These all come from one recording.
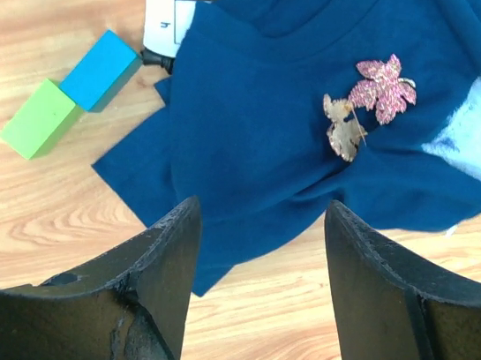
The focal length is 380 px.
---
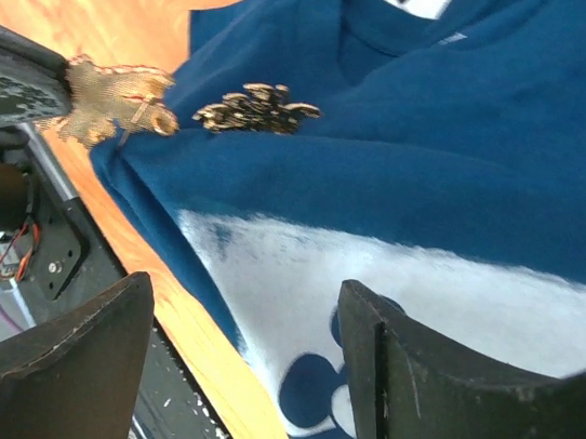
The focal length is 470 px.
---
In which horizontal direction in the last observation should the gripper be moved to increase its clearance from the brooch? right
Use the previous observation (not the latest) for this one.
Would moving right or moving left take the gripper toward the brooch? right
